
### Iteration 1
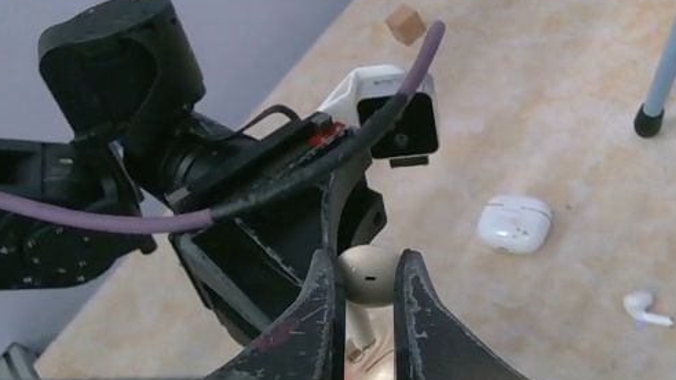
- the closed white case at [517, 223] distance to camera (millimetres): 436

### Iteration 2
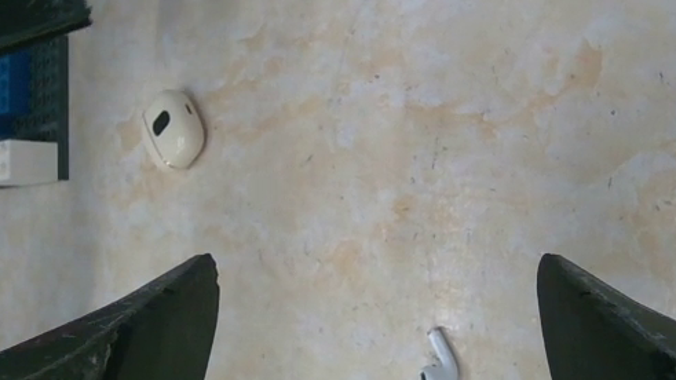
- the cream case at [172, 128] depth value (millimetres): 390

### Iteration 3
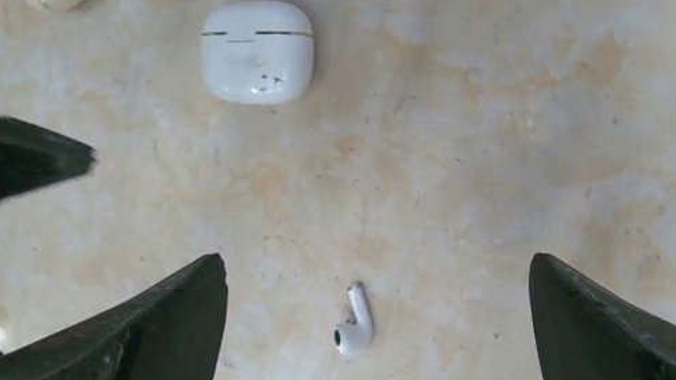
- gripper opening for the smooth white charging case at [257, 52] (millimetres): 51
